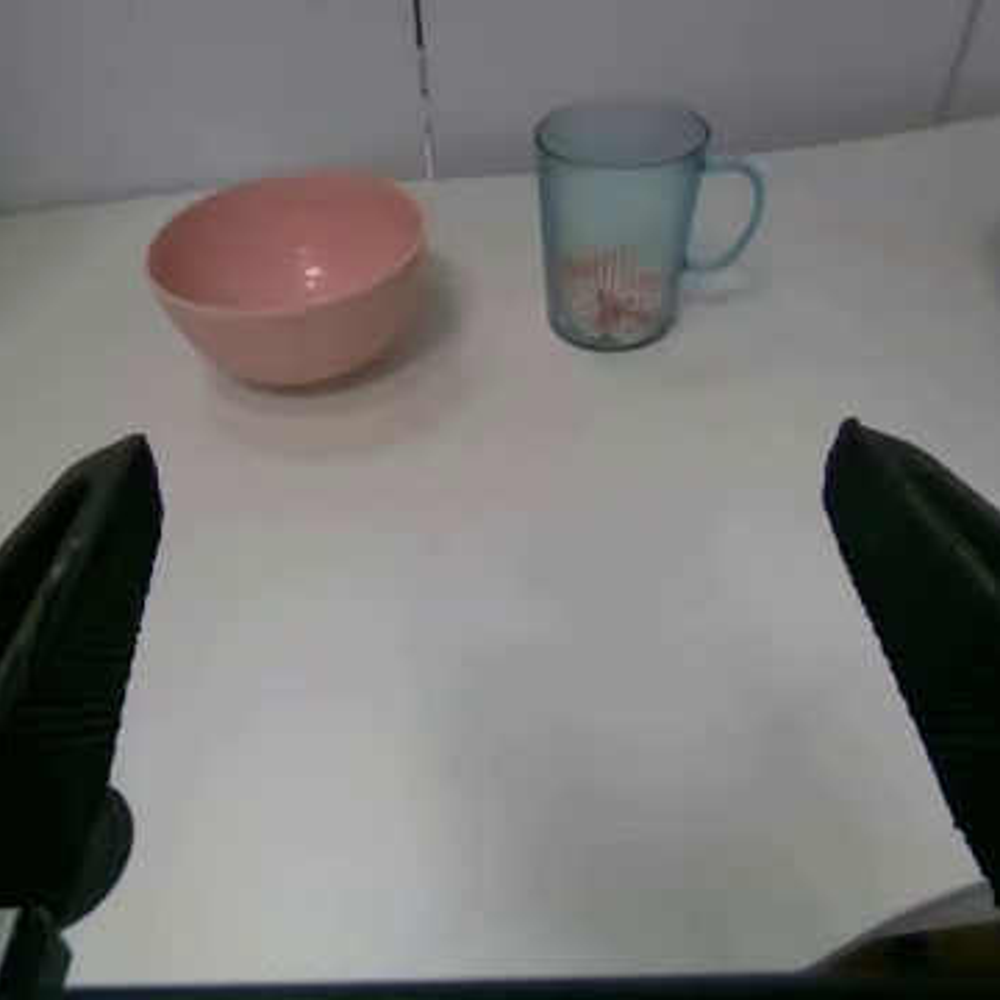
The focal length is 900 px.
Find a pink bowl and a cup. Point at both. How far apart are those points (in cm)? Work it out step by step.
Pink bowl: pixel (287, 254), depth ≈ 51.7 cm
Cup: pixel (595, 204), depth ≈ 44.8 cm
Offset across the image ≈ 16.5 cm
Depth offset = 51.7 - 44.8 = 6.9 cm
Straight-line distance = √(offset across the image² + depth offset²) = √(16.5² + 6.9²) = 17.9 cm
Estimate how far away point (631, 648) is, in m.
0.386
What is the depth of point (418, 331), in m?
0.527
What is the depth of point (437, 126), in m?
0.646
